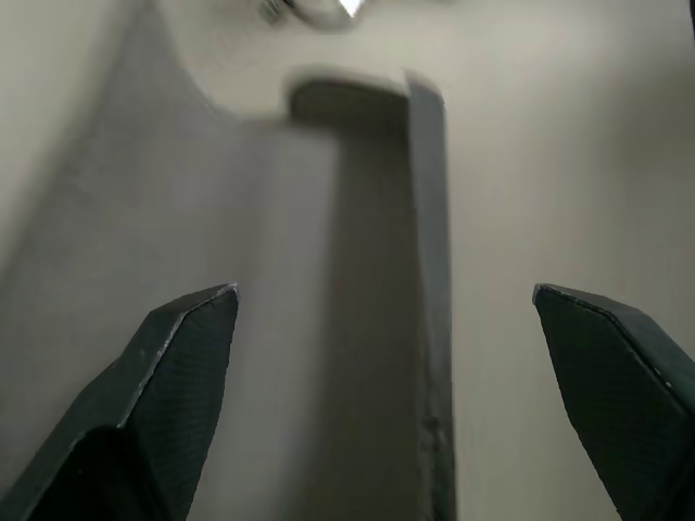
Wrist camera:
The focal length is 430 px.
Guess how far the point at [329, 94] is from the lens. about 178mm
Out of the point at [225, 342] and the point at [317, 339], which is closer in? the point at [225, 342]
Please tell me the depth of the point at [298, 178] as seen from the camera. about 157mm
